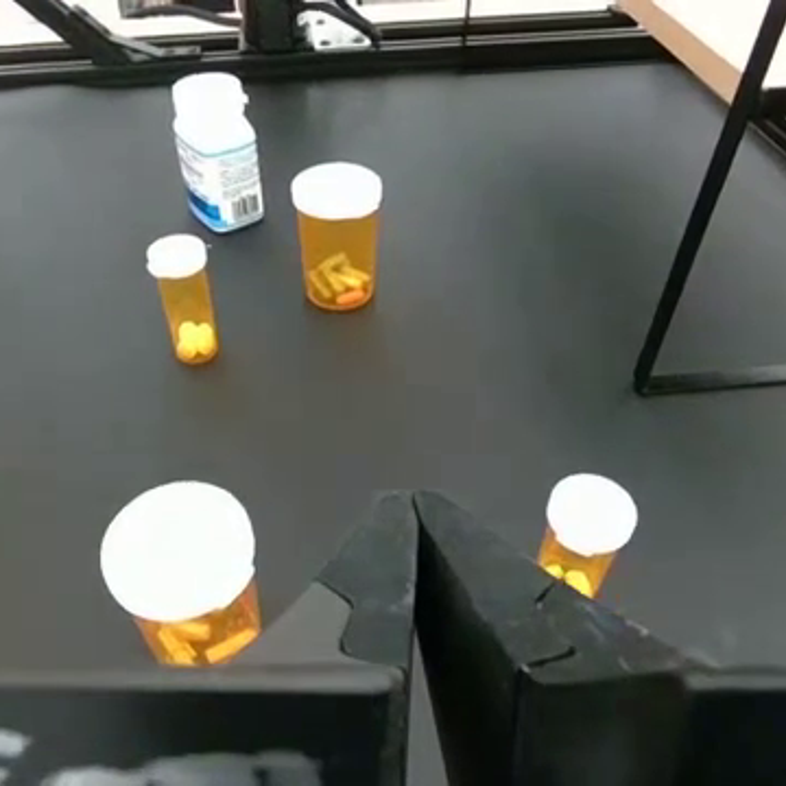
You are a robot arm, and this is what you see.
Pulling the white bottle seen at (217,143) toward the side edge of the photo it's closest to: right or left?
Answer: Left.
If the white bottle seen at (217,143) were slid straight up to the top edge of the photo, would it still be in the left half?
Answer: Yes.
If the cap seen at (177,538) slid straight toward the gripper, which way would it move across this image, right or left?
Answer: Right.
